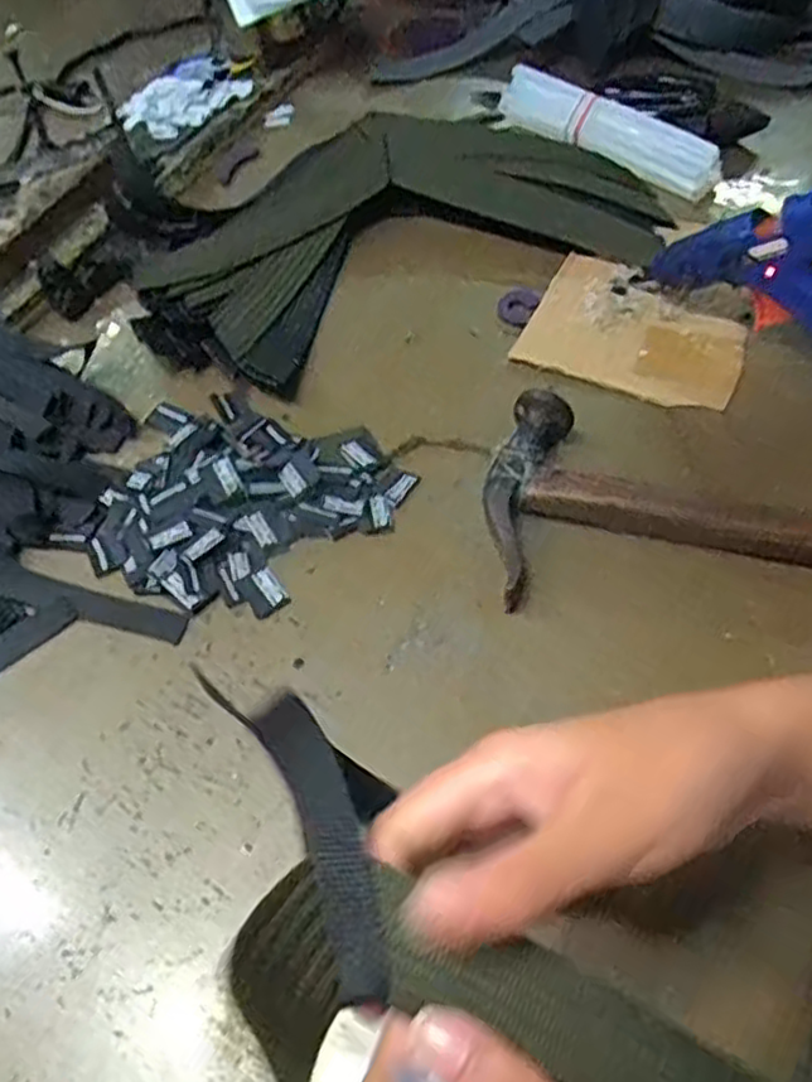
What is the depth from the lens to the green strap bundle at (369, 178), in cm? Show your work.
Edge pixels: (163, 352), (633, 174)
Real size parallel to the image plane ≈ 33.2 cm
Size in pixels = √((633 - 163)² + (352 - 174)²) = 503 px
Focal length ≈ 820 px
Depth = focal length · real size / size in pixels = 820 · 33.2 / 503 = 54.1 cm
